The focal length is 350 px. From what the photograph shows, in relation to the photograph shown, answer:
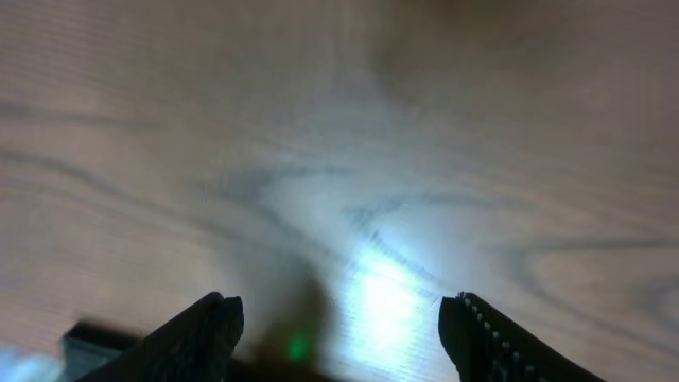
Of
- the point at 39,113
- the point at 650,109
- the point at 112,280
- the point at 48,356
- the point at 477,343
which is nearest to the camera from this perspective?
the point at 477,343

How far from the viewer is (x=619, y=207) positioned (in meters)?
0.224

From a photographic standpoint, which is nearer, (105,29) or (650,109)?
(650,109)

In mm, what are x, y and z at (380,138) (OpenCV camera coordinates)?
(26, -36, 234)

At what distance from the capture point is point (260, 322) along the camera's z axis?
295 mm

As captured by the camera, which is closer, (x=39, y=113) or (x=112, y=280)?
(x=39, y=113)

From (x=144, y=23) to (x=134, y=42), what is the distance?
16mm

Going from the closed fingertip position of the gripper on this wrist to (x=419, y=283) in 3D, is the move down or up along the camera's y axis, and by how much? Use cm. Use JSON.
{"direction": "down", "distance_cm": 3.6}

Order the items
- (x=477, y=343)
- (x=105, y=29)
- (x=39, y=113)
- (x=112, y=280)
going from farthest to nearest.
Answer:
(x=112, y=280)
(x=39, y=113)
(x=105, y=29)
(x=477, y=343)

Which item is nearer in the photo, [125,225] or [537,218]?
[537,218]

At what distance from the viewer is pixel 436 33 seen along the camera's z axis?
210 mm

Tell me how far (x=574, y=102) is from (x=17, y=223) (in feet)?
1.464

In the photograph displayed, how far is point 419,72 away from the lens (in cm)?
21.8

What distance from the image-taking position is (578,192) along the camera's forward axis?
225mm

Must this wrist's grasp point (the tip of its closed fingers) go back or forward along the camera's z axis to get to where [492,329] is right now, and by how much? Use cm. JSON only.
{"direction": "back", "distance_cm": 2.4}

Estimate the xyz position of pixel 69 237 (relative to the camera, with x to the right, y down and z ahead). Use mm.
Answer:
(-238, 40, 297)

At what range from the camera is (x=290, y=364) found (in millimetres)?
304

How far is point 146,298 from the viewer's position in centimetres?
30.5

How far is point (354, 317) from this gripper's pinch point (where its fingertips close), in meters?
0.197

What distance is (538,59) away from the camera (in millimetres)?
206

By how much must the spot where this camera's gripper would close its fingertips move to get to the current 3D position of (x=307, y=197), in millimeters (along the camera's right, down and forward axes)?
(-25, -29, 159)

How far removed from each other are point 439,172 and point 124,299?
0.295m

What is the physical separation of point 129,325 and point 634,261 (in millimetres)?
413

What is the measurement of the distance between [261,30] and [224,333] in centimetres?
20.1

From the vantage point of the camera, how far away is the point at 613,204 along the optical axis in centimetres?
22.4

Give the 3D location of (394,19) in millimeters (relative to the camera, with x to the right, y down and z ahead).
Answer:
(32, -106, 211)

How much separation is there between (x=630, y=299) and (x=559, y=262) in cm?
5.7
